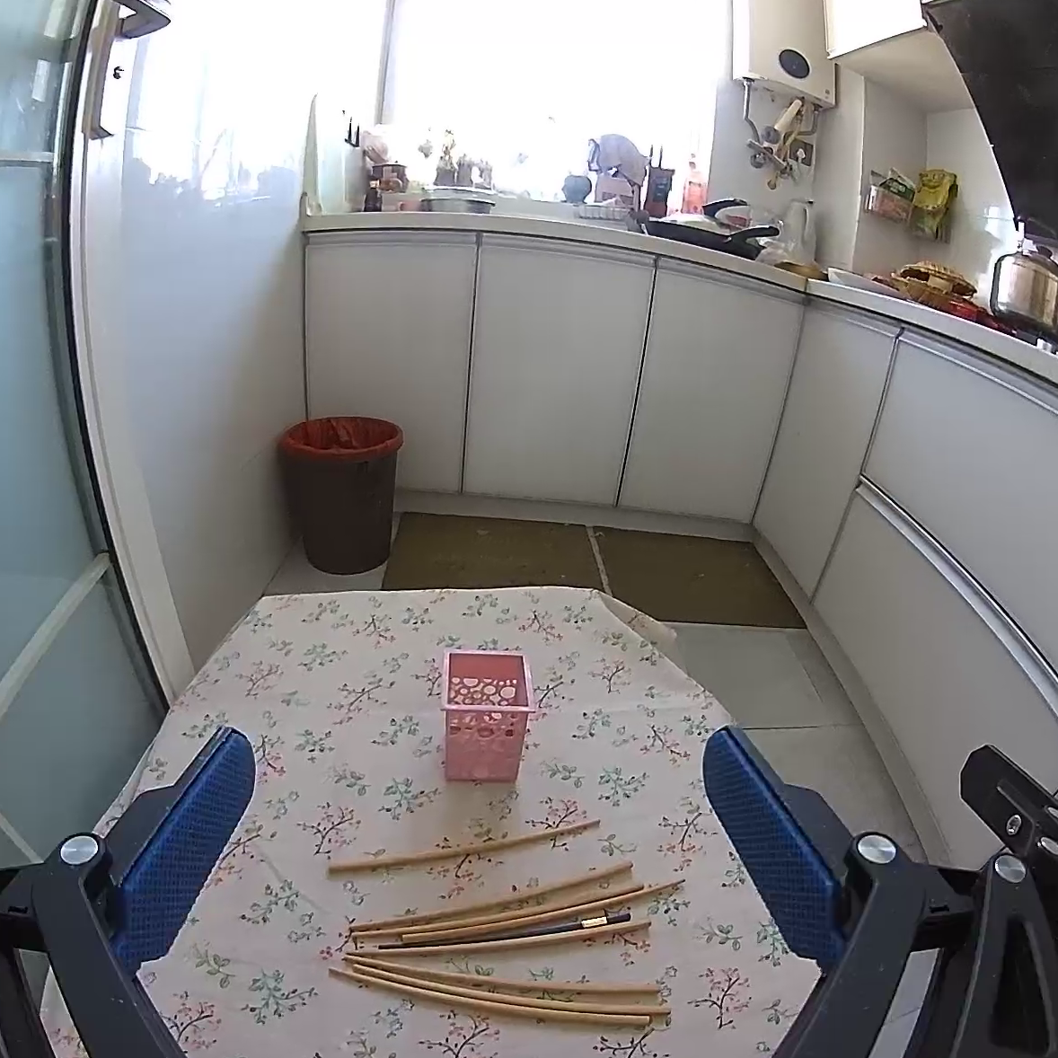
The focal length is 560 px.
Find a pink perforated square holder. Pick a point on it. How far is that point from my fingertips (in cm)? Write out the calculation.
Where the fingertips would meet: pixel (480, 724), depth ≈ 13.1 cm
Pink perforated square holder: pixel (487, 715), depth ≈ 44.6 cm
Forward = object depth - fingertip depth = 44.6 - 13.1 = 31.5 cm
Right of the fingertips ≈ 0.5 cm
Down from the fingertips ≈ 7.6 cm
Straight-line distance = sqrt(forward^2 + right^2 + down^2) = sqrt(31.5^2 + 0.5^2 + 7.6^2) = 32.4 cm
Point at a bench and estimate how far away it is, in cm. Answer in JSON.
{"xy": [268, 658], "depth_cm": 60.6}
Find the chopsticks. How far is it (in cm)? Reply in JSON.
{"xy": [508, 933], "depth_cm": 36.5}
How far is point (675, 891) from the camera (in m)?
0.398
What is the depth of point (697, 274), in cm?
106.4
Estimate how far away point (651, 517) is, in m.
1.446
